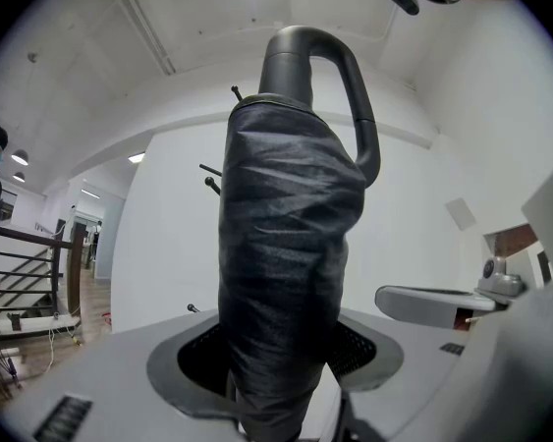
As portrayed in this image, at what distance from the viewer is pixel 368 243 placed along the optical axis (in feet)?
2.203

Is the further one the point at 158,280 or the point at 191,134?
the point at 191,134

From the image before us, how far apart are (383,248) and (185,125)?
165.5cm

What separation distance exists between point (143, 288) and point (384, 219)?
1457mm

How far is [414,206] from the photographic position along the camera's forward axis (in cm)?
70.8

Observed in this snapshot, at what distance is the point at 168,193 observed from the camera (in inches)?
33.07

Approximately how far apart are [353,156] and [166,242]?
122.2 centimetres

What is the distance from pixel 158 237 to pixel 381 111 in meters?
1.799

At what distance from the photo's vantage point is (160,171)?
905mm

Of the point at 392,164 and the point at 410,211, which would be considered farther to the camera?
the point at 392,164

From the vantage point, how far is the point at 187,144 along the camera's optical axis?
95.2 cm

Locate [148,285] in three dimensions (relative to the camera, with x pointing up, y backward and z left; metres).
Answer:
(-0.372, -0.675, 0.766)

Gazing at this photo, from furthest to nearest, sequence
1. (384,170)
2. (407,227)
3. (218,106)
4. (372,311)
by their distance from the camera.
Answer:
(218,106)
(384,170)
(407,227)
(372,311)

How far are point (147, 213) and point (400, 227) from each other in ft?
5.095

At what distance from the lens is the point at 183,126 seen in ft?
3.353

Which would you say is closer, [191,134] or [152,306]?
[152,306]

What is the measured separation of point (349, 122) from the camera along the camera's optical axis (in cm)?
88.8

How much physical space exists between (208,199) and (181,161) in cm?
42.7

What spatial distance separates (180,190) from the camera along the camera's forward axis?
836mm

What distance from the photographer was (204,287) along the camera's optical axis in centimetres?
65.8

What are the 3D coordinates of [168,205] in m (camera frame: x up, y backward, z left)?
(0.104, -0.811, 0.675)

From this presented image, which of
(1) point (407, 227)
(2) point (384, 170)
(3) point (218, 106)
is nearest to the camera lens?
(1) point (407, 227)

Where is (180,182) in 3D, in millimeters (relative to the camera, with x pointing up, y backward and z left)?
(259, -854, 620)
